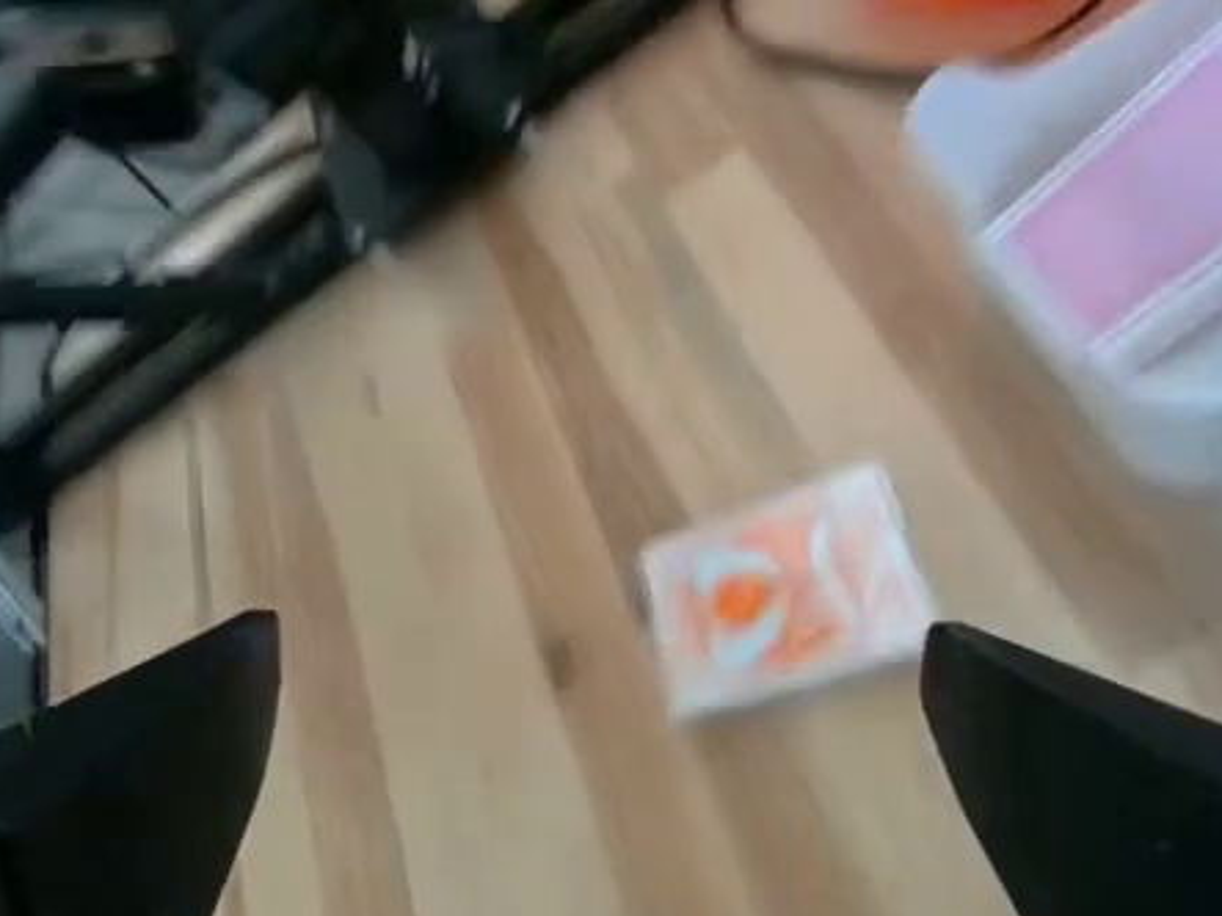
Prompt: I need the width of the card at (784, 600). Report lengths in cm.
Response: Best guess: 9.2 centimeters.

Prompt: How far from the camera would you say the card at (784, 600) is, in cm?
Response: I'd say 30.7 centimeters.

